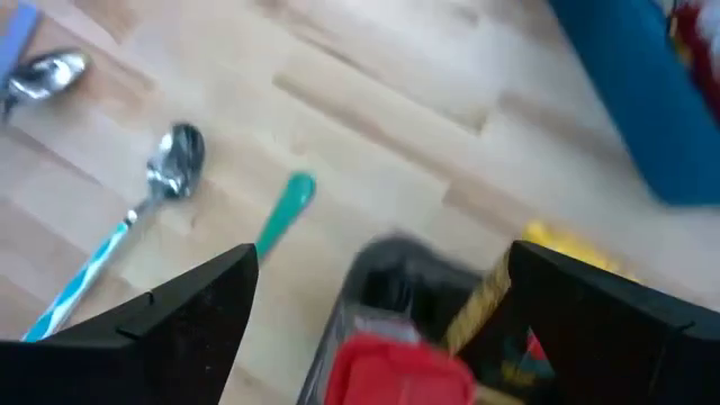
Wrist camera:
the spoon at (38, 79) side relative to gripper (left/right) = Left
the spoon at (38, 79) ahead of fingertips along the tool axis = 0.196 m
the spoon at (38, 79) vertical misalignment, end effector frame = Up 0.045 m
